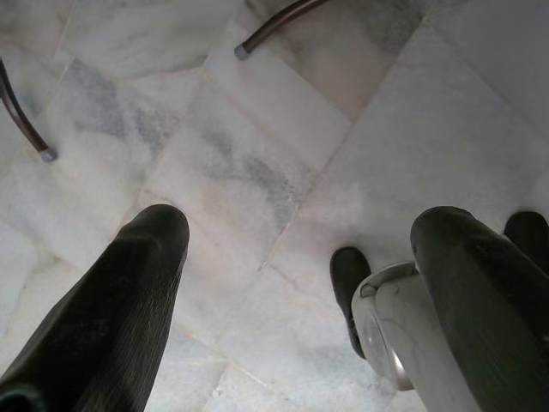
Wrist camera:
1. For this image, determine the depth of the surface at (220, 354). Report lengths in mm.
607
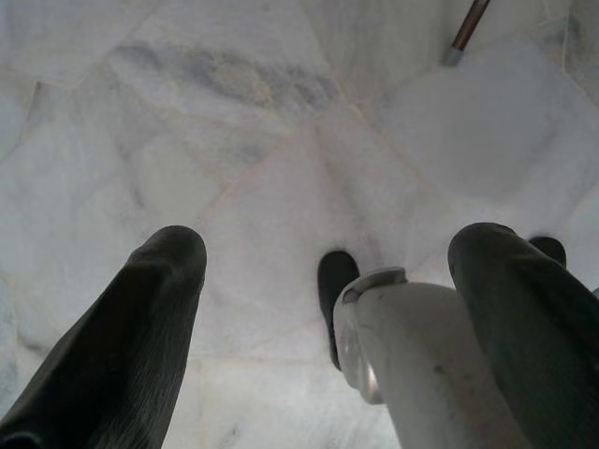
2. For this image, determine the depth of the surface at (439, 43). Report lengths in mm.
586
